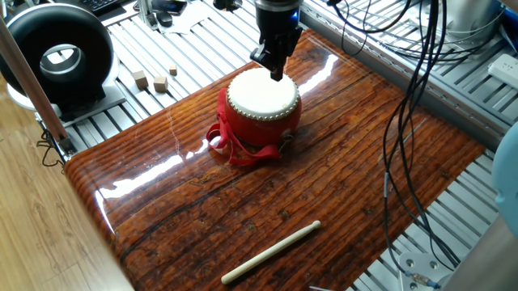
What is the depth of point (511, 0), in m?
0.351
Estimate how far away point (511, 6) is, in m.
0.360
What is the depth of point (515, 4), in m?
0.351
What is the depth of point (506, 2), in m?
0.364
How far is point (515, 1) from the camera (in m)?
0.348
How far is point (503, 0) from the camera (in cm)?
36.4
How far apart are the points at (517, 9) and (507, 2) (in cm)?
1.3
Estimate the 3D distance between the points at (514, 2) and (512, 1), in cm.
0.2
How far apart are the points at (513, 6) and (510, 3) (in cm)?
0.4
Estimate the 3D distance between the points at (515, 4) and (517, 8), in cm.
0.5
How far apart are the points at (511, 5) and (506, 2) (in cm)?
0.7
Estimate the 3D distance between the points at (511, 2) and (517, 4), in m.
0.007
